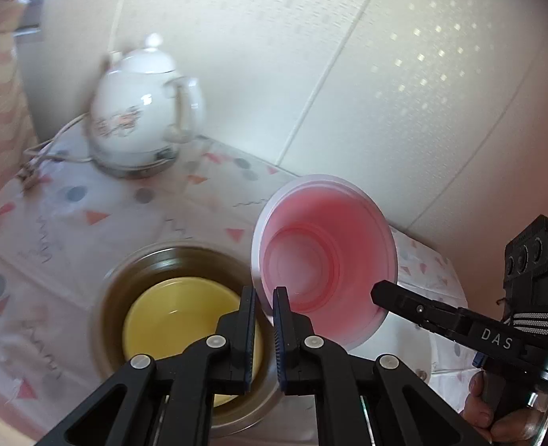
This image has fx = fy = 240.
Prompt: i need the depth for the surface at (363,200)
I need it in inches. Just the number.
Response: 6.8

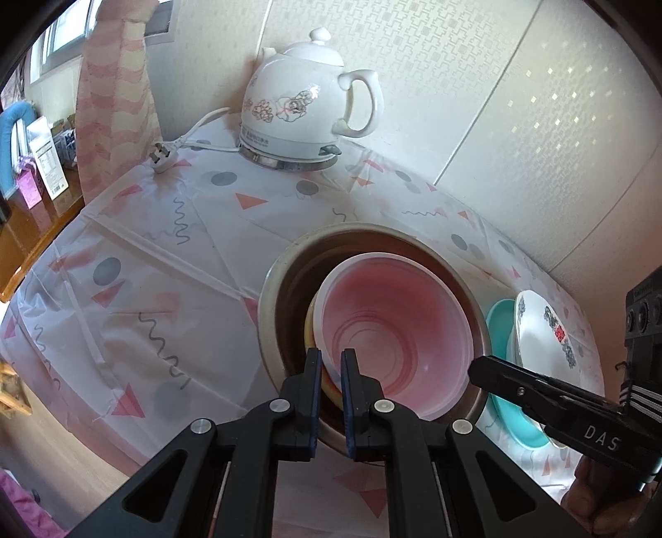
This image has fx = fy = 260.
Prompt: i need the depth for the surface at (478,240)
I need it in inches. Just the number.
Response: 14.2

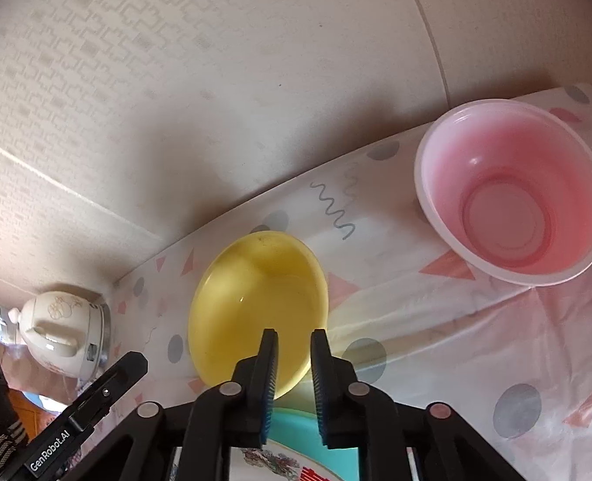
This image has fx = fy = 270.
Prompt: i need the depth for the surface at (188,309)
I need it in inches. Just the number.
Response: 10.3

